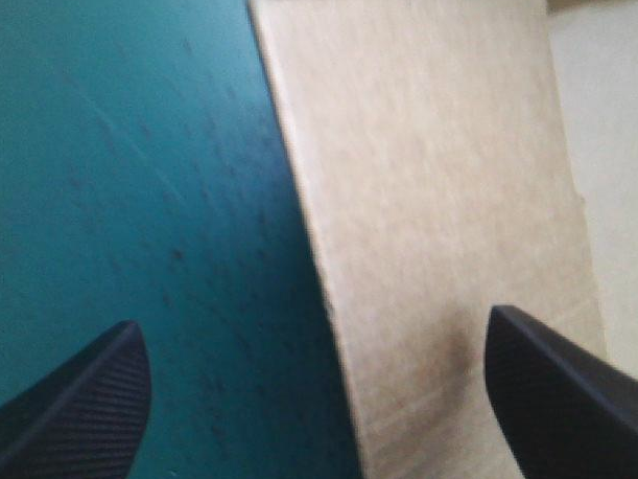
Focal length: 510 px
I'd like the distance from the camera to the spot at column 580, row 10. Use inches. 8.1 inches.
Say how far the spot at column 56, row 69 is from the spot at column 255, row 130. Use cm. 8.7 centimetres.
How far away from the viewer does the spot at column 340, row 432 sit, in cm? 23.4 centimetres.
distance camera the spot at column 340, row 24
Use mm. 106 millimetres.
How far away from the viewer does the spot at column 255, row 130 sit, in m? 0.216 metres.
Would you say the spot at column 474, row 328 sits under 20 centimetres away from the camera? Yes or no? Yes.
